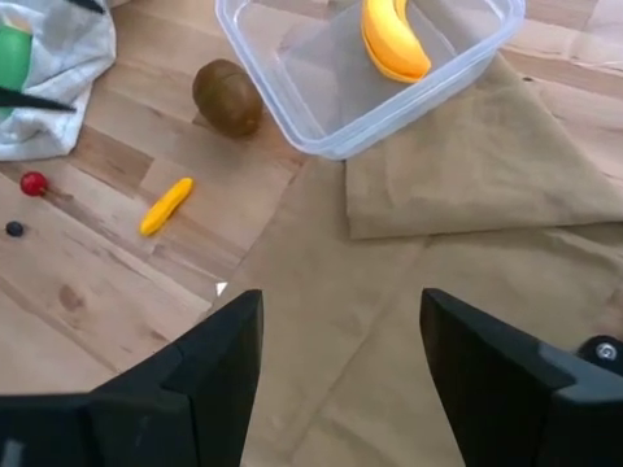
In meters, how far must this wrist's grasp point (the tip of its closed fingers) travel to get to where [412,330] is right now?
0.207

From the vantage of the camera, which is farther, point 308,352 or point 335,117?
point 335,117

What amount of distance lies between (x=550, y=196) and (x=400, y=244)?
0.109 meters

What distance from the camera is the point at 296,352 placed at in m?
0.322

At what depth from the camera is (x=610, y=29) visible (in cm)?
31.0

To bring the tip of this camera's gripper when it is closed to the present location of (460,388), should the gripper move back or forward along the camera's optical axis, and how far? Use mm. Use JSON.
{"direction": "back", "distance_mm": 25}

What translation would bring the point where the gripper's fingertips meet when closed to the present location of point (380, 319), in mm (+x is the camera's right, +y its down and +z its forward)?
(41, 44, 198)

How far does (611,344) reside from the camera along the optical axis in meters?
0.249

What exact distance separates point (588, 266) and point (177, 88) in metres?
0.378

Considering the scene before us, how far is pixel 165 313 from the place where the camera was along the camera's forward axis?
1.180 feet

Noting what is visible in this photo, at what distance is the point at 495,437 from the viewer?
2.85 inches

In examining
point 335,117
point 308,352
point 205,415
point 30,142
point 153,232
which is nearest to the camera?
point 205,415

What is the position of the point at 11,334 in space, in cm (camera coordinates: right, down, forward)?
(-29.0, 9.7, 39.9)

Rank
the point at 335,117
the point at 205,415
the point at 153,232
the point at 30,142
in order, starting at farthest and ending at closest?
the point at 30,142 → the point at 153,232 → the point at 335,117 → the point at 205,415

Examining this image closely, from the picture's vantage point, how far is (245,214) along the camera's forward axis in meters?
0.360

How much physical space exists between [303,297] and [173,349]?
25.0 centimetres

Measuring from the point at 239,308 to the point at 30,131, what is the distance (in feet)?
1.489

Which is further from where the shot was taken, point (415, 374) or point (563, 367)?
point (415, 374)

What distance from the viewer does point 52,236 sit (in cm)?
41.1

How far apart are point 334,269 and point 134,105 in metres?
0.268

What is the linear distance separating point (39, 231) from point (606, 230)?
0.490 m

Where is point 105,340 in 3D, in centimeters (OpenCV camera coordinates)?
(-18.3, 9.5, 37.0)

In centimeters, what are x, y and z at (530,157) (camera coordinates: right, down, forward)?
(15.8, -5.5, 30.5)

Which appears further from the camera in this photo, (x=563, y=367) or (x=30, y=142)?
(x=30, y=142)

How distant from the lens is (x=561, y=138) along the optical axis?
301 mm

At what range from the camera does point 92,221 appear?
40.2cm

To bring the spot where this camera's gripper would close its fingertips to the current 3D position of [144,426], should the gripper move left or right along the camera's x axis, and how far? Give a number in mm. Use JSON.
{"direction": "left", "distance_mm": 27}
